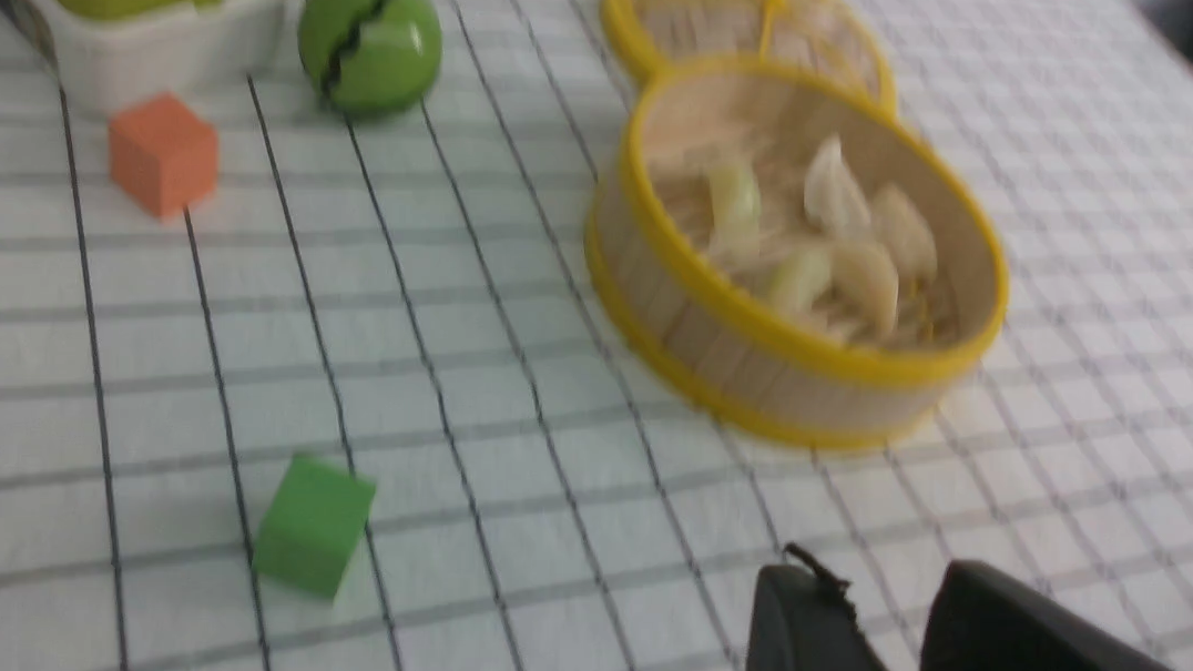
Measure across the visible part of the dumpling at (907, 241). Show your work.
Real size ≈ 5.8 cm
Edges: (877, 194), (932, 278)
Apparent size = √((932 − 877)² + (278 − 194)²) = 100 px
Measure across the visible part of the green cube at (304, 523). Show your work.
Real size ≈ 3.6 cm
Edges: (269, 509), (356, 545)
Apparent size = √((356 − 269)² + (545 − 509)²) = 94 px
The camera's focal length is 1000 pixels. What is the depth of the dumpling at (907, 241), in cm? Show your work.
Depth = focal length × real size ÷ apparent size = 1000 × 5.8 ÷ 100 = 58.0 cm
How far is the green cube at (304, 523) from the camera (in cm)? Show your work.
Depth = focal length × real size ÷ apparent size = 1000 × 3.6 ÷ 94 = 38.3 cm
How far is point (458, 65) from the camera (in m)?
0.709
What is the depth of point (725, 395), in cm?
52.2
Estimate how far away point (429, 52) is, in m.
0.556
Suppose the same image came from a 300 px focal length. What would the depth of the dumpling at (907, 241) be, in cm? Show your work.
Depth = focal length × real size ÷ apparent size = 300 × 5.8 ÷ 100 = 17.4 cm
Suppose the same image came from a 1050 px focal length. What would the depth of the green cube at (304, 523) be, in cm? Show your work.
Depth = focal length × real size ÷ apparent size = 1050 × 3.6 ÷ 94 = 40.2 cm
